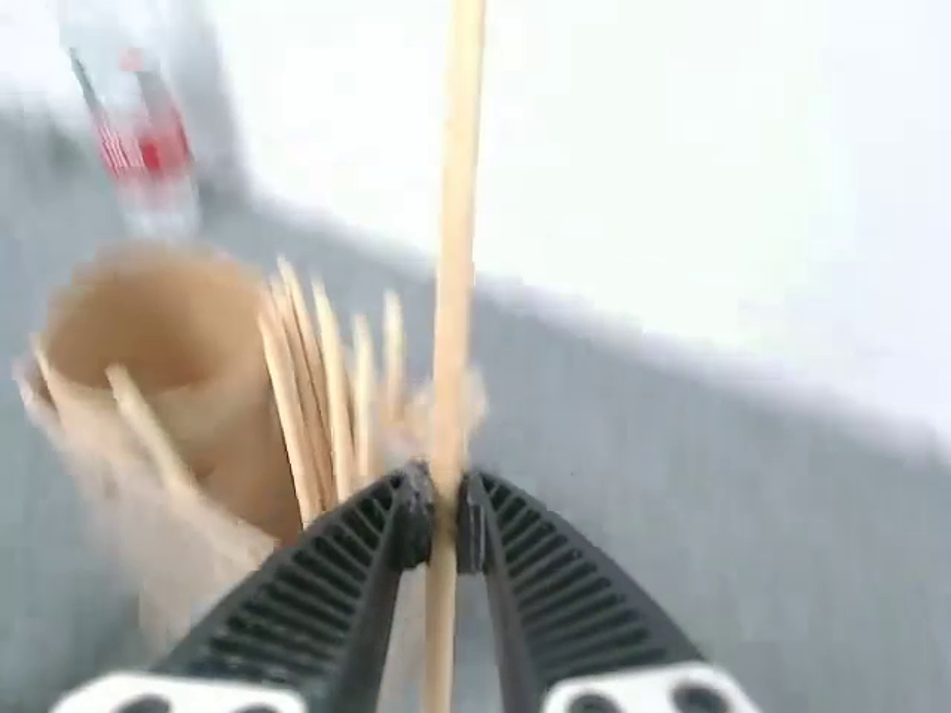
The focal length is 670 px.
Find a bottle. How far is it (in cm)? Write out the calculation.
Location: (110, 37)
Endpoints: (94, 126), (178, 107)
Apparent size = √((178 - 94)² + (126 - 107)²) = 86 px
Real size ≈ 6.1 cm
Depth = focal length × real size / apparent size = 670 × 6.1 / 86 = 47.5 cm
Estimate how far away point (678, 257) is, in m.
0.463
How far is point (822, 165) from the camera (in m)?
0.392
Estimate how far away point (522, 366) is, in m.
0.493
